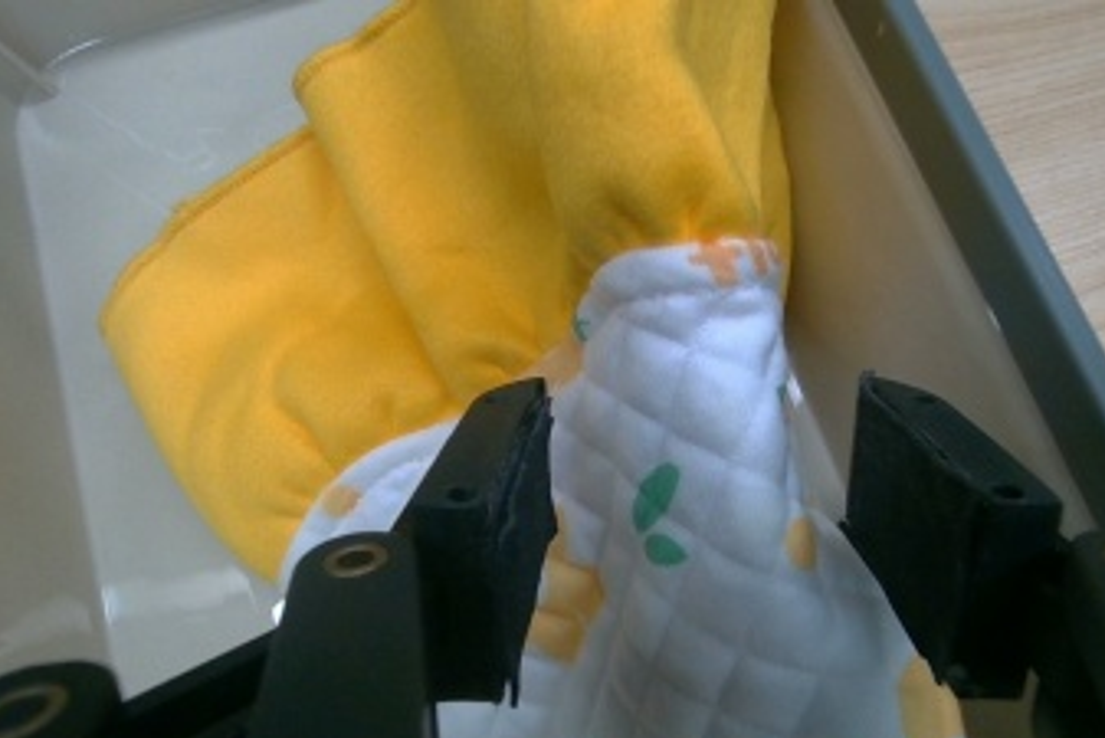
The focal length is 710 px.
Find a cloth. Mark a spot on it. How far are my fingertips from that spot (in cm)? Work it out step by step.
Where the fingertips would meet: pixel (690, 441), depth: about 11.4 cm
Cloth: pixel (516, 129), depth: about 11.6 cm
Ahead = object depth - fingertip depth = 11.6 - 11.4 = 0.2 cm
Right of the fingertips: about -2.8 cm
Down from the fingertips: about -5.1 cm
Total distance = sqrt(ahead^2 + right^2 + down^2) = sqrt(0.2^2 + (-2.8)^2 + (-5.1)^2) = 5.8 cm
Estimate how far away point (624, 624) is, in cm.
10.7
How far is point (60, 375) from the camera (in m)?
0.175
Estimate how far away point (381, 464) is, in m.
0.136
